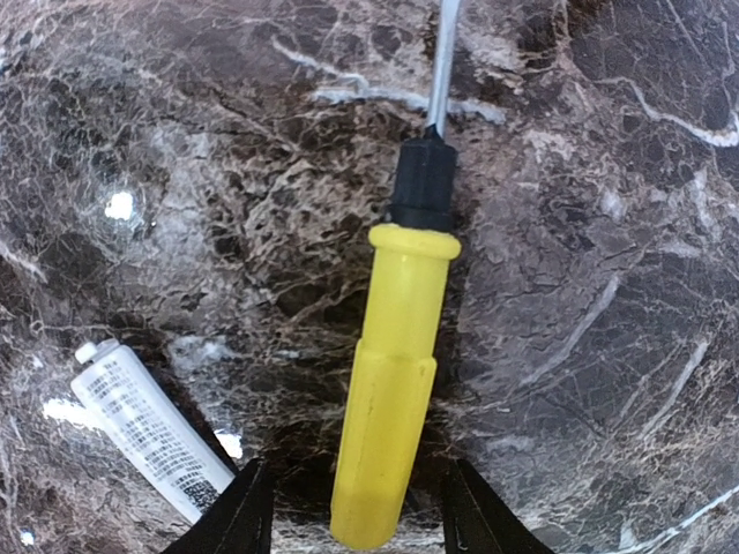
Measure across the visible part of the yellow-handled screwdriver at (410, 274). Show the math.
Real size ≈ 1.5 cm
Endpoints: (373, 269), (446, 280)
Size in the image = √((446 − 373)² + (280 − 269)²) = 74 px
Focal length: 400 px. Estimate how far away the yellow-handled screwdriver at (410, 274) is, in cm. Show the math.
Depth = focal length × real size / size in the image = 400 × 1.5 / 74 = 8.1 cm
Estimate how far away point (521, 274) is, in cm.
9.4
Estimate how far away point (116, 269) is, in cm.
8.9
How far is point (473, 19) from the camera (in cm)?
8.6
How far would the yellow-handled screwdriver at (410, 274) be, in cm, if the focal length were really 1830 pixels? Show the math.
Depth = focal length × real size / size in the image = 1830 × 1.5 / 74 = 37.1 cm
